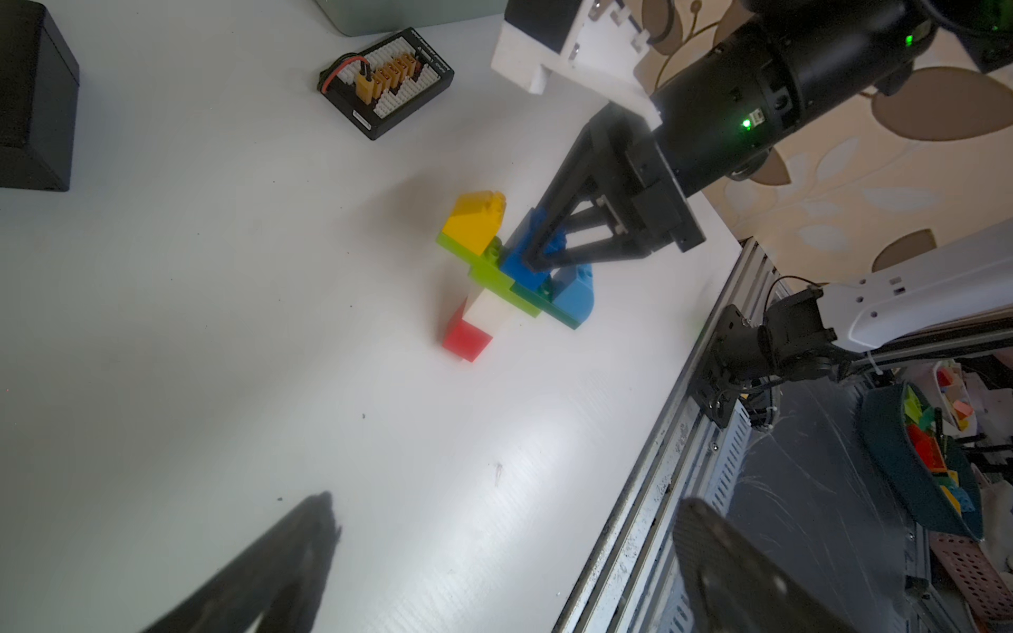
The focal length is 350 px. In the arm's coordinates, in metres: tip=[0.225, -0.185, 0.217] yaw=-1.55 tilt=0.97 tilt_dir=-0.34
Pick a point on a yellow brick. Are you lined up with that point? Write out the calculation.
Yellow brick: at (472, 225)
Spot straight below the gripper: (381, 492)
Offset right in the image ≈ 0.022 m
Offset up in the image ≈ 0.156 m
Image right, in the arm's axes = (cos(yaw), sin(yaw)) = (cos(-1.55), sin(-1.55)) = (0.021, -1.000)
Image up, in the arm's axes = (-sin(yaw), cos(yaw)) = (1.000, 0.021)
Move = offset right · image right + offset up · image up = 0.022 · (0.021, -1.000) + 0.156 · (1.000, 0.021) = (0.156, -0.019) m
Target = tip + move = (0.225, -0.185) + (0.156, -0.019) = (0.381, -0.204) m
Distance to move = √(0.156² + (-0.019)²) = 0.157 m
Lined up (within 0.02 m)? 0.157 ≥ 0.02, so no
